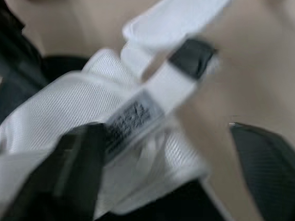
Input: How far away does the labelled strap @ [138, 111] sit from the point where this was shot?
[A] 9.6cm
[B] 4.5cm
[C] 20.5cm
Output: A
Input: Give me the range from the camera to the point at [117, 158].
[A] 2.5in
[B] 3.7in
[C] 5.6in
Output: B
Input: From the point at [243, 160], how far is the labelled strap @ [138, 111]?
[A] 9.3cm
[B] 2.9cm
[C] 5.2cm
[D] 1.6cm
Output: C
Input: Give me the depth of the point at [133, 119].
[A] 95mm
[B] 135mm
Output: A
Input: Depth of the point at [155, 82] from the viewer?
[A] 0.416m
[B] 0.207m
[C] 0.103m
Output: C
